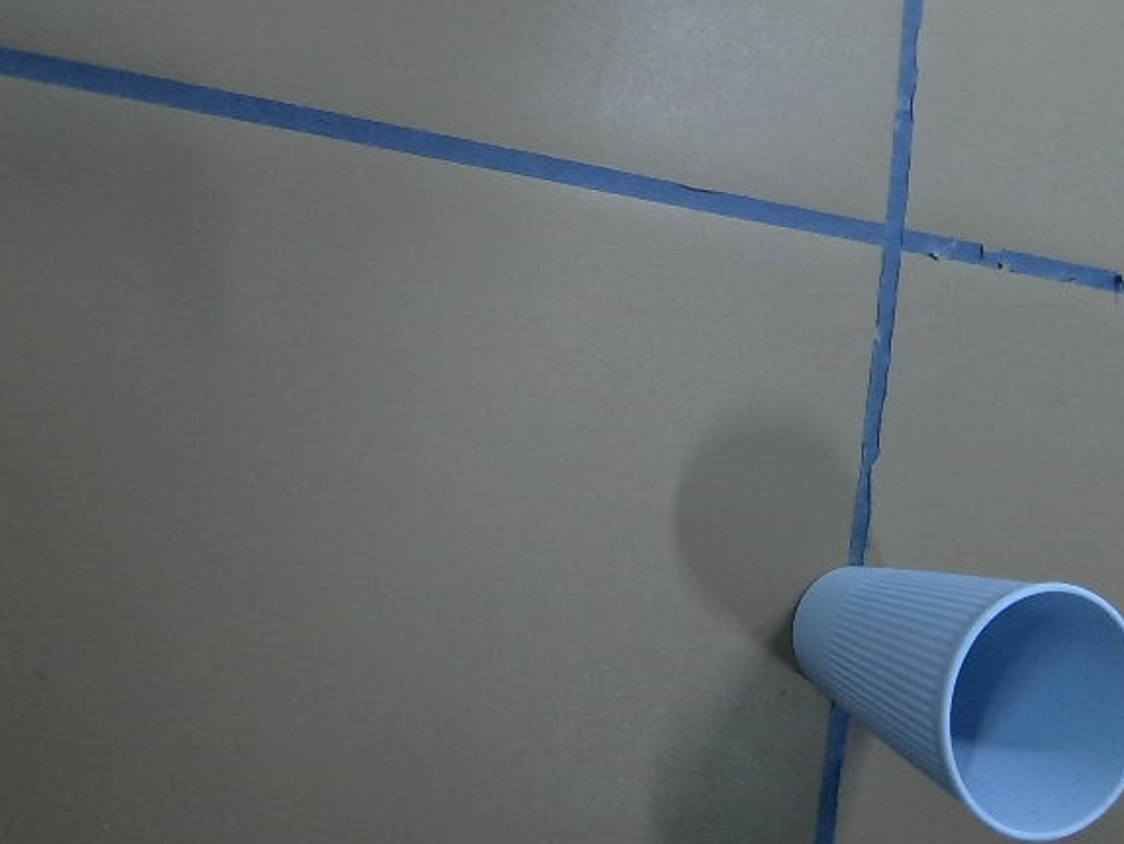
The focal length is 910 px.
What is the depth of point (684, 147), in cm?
38.1
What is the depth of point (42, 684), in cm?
31.8
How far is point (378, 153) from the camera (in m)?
0.350
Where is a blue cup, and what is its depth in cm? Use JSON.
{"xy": [999, 682], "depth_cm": 35.3}
